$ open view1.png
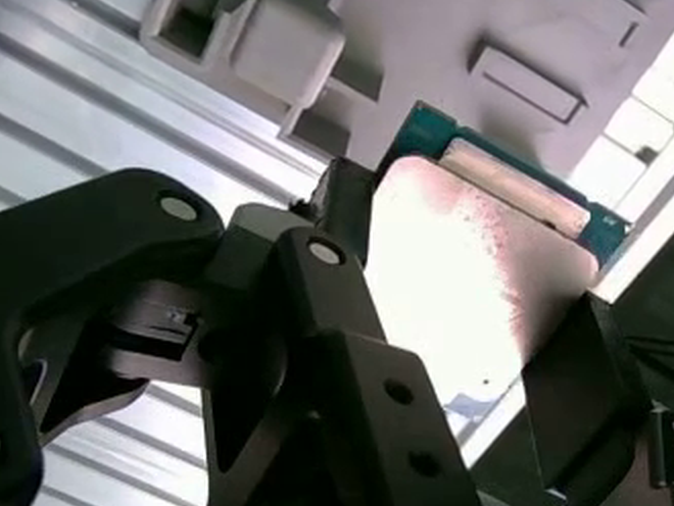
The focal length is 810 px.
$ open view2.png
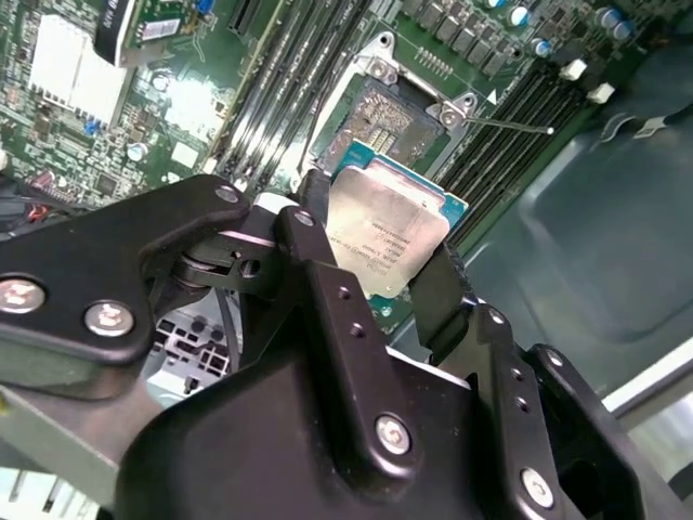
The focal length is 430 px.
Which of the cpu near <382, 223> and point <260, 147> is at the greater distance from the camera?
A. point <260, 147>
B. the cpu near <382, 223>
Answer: A
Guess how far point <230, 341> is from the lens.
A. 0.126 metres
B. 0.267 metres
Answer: B
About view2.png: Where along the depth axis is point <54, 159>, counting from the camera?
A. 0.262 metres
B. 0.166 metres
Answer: A
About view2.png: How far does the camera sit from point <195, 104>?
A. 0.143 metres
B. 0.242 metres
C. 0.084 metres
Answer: B
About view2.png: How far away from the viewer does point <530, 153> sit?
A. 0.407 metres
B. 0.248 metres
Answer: B
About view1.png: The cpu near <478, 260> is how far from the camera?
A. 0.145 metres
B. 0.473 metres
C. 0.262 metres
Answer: A
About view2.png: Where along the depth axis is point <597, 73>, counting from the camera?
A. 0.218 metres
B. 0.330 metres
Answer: A
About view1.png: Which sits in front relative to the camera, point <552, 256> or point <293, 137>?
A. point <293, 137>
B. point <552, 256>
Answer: B
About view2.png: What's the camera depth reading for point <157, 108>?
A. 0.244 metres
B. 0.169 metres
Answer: A
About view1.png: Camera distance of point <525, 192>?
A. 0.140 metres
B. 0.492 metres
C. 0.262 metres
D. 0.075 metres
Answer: A
